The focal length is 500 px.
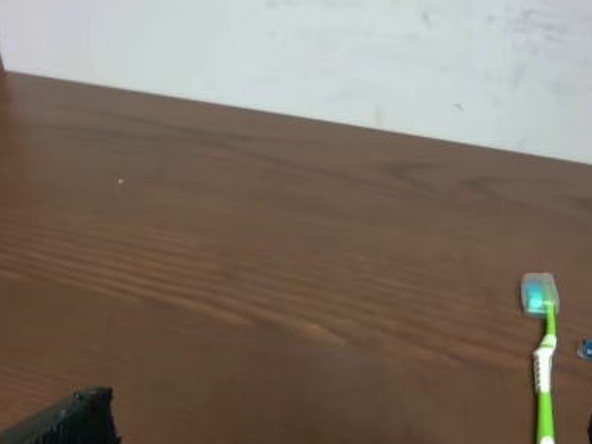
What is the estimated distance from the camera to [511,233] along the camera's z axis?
43.1cm

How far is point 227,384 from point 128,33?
0.500 meters

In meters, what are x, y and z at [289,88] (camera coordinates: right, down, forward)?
(-0.007, -0.162, 0.615)

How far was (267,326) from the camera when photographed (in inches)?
12.95

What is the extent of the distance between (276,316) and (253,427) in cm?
8.5

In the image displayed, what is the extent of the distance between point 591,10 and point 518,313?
0.343 meters

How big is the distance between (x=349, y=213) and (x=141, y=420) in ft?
0.812

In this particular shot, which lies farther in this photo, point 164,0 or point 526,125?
point 164,0

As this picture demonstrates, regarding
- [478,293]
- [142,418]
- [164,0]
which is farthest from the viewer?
[164,0]

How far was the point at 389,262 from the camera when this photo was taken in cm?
39.1

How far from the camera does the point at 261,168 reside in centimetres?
51.1

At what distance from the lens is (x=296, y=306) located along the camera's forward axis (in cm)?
34.7

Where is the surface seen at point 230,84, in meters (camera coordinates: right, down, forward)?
(-0.079, -0.170, 0.633)

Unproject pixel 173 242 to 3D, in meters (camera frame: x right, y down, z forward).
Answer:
(-0.095, 0.017, 0.403)

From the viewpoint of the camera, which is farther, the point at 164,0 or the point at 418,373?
the point at 164,0

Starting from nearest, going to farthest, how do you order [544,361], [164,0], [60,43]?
1. [544,361]
2. [164,0]
3. [60,43]

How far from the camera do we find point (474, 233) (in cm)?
42.9

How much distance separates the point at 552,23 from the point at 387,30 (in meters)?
0.172

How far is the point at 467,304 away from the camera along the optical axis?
351mm

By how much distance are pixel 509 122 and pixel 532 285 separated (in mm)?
279

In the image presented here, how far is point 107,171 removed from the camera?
0.494 metres

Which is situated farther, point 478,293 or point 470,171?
point 470,171

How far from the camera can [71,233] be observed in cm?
40.8
